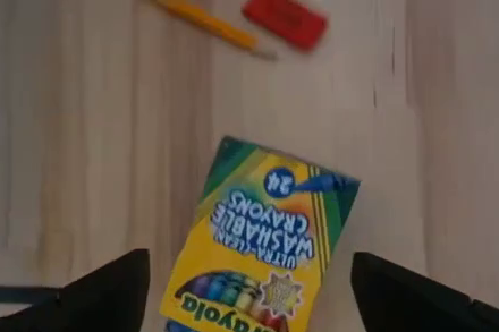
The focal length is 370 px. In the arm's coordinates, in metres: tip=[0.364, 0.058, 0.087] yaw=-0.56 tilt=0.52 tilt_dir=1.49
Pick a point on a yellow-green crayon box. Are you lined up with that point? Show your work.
Yellow-green crayon box: at (262, 255)
Spot straight below the gripper: (283, 262)
Gap right in the image ~ -0.009 m
Gap up in the image ~ 0.004 m
Image right, in the arm's axes = (cos(yaw), sin(yaw)) = (cos(-0.56), sin(-0.56)) = (0.847, -0.531)
Image up, in the arm's axes = (-sin(yaw), cos(yaw)) = (0.531, 0.847)
Move = gap right * image right + gap up * image up = -0.009 * (0.847, -0.531) + 0.004 * (0.531, 0.847) = (-0.005, 0.008) m
Target = tip + move = (0.364, 0.058) + (-0.005, 0.008) = (0.359, 0.066) m
Length of the move = sqrt((-0.005)**2 + 0.008**2) = 0.009 m
Lined up (within 0.02 m)? 0.009 < 0.02, so yes
